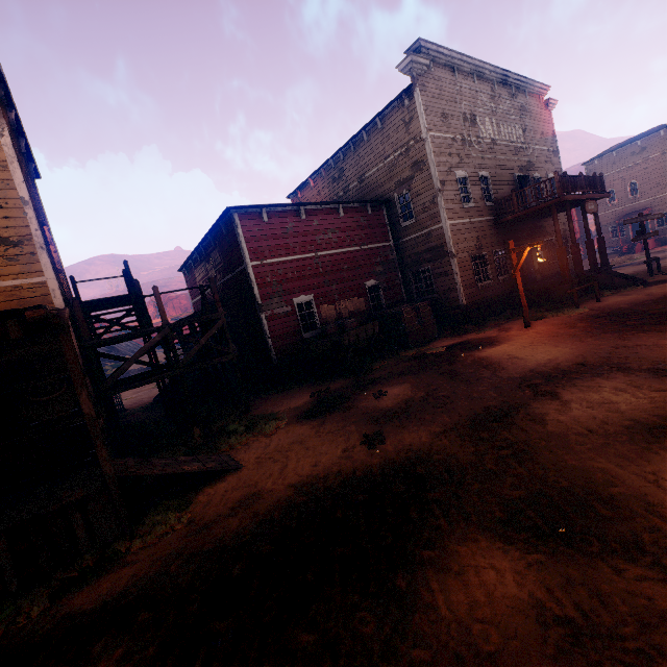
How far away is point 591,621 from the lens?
8.18 feet

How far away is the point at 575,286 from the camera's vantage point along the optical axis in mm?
15734

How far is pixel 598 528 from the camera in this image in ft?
10.7

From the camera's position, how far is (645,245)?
18453 millimetres

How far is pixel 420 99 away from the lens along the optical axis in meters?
14.7

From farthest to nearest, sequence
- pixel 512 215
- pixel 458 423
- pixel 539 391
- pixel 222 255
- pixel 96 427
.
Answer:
pixel 512 215 → pixel 222 255 → pixel 539 391 → pixel 458 423 → pixel 96 427

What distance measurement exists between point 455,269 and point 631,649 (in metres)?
14.4

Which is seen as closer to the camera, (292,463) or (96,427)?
(96,427)

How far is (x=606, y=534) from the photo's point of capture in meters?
3.19

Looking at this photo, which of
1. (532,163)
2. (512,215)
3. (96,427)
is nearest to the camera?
(96,427)

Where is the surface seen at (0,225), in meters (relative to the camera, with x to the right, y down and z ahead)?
(-7.50, -2.43, 7.51)

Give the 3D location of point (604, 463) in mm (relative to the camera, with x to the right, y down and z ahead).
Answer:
(3390, 1620, 4164)

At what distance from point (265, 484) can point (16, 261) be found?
7.63m

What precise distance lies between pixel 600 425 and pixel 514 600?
3.48 m

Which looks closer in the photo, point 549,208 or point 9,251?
point 9,251

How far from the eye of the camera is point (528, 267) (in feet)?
76.4

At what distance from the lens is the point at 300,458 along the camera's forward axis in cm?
655

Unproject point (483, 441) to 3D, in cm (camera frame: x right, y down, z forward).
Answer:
(243, 176, 543)

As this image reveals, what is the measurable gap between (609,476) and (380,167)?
16.8 m

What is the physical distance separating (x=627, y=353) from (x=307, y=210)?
1192cm

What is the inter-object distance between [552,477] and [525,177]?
21.2 meters

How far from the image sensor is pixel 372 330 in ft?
43.8

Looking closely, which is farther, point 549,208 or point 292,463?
point 549,208
